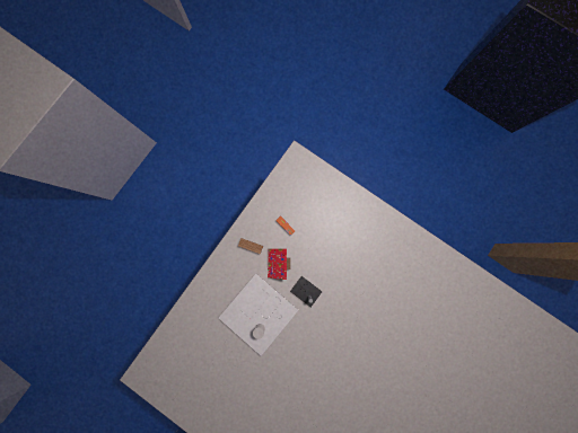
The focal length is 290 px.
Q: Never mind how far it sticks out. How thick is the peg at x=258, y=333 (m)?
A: 0.038
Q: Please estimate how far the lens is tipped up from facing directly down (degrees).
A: 6
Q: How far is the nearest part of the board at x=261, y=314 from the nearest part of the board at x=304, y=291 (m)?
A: 0.030
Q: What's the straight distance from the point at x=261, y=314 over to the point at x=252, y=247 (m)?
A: 0.243
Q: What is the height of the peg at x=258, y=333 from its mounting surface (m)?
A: 0.052
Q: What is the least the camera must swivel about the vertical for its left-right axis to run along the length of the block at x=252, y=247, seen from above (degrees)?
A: 20
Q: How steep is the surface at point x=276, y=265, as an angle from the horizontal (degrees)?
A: 40
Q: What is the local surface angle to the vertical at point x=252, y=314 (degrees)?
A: 85
